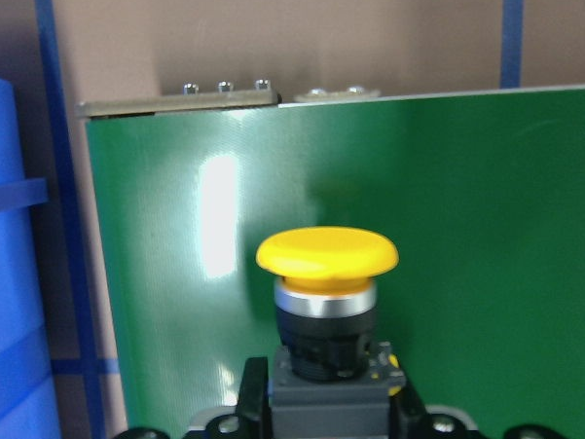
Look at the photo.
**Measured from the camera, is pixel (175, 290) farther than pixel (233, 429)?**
yes

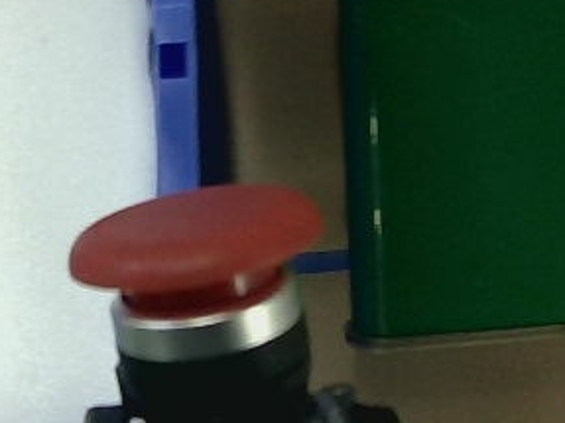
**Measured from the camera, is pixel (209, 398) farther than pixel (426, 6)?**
no

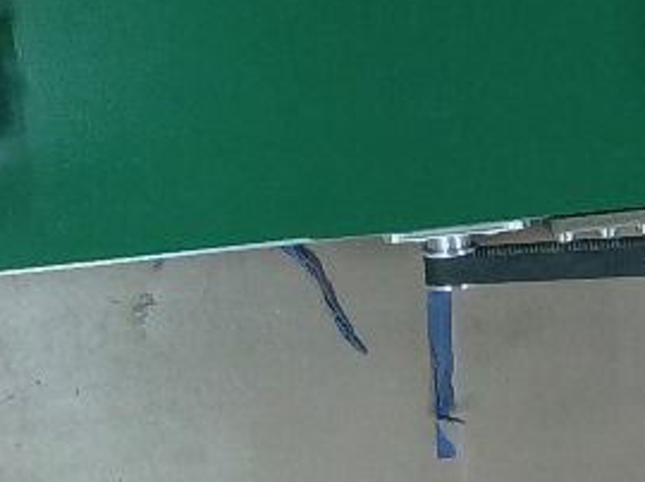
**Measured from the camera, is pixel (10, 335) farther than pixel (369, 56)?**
yes

